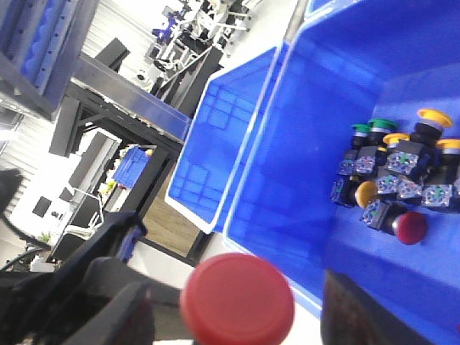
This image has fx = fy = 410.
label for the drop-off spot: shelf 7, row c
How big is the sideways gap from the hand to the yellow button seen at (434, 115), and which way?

22.0 cm right.

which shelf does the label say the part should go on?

the label says it should go on shelf 7.

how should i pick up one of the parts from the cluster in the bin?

grip it gently by its sides, without knocking the others

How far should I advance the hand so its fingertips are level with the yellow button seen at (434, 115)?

Roughly 35.1 cm.

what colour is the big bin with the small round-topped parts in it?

bright blue

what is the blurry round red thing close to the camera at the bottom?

it looks like the round cap of a push button held by the gripper.

